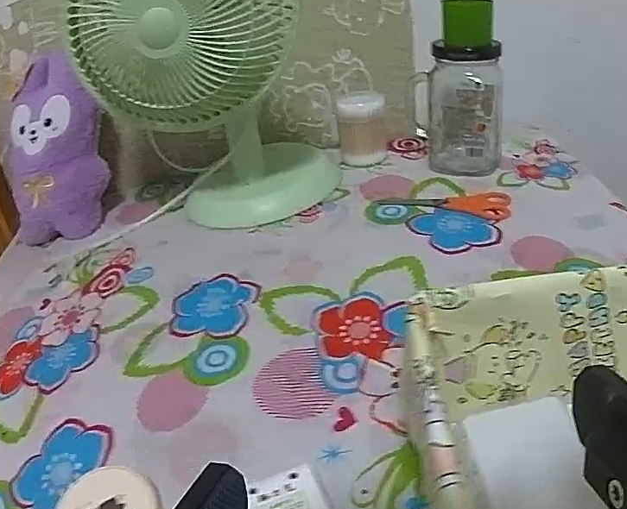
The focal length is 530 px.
point column 371, row 235 depth from viewpoint (centimetres)	47
farther one between point column 365, row 136 and point column 381, row 240	point column 365, row 136
distance from camera to point column 72, row 100 (centimetres)	55
viewer distance to point column 198, row 21 (centimetres)	38
